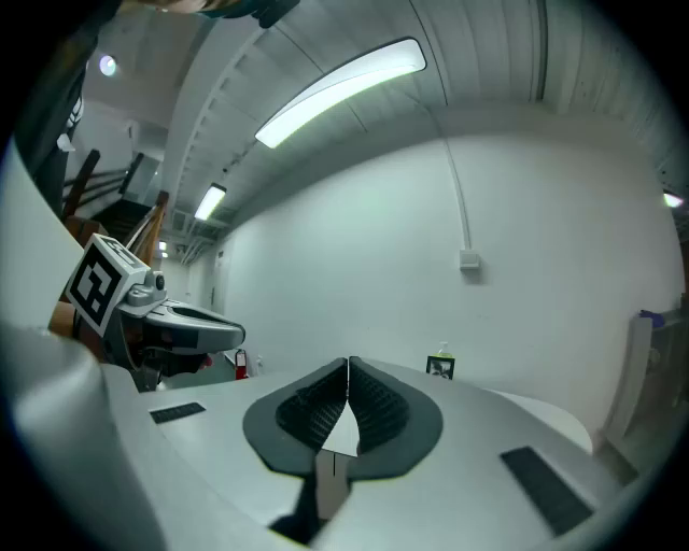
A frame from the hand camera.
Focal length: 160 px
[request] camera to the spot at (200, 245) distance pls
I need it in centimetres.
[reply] 325.5
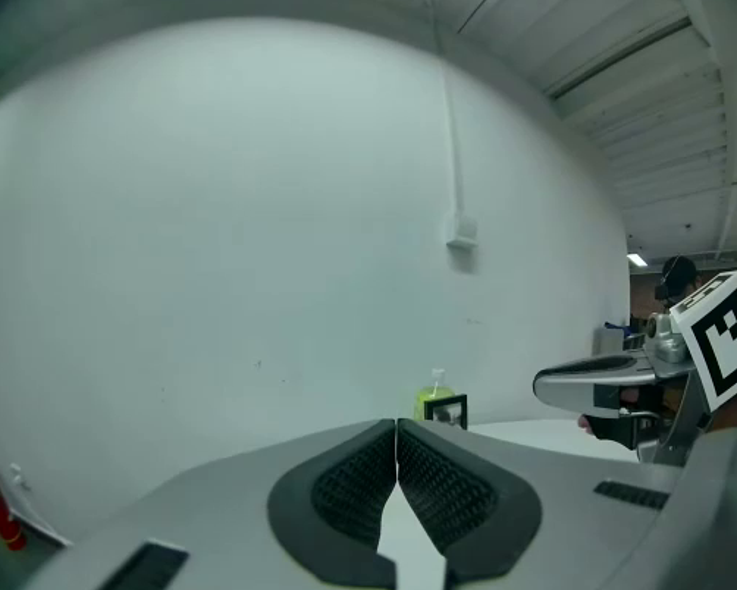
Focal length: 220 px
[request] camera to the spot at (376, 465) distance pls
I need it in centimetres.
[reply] 7.8
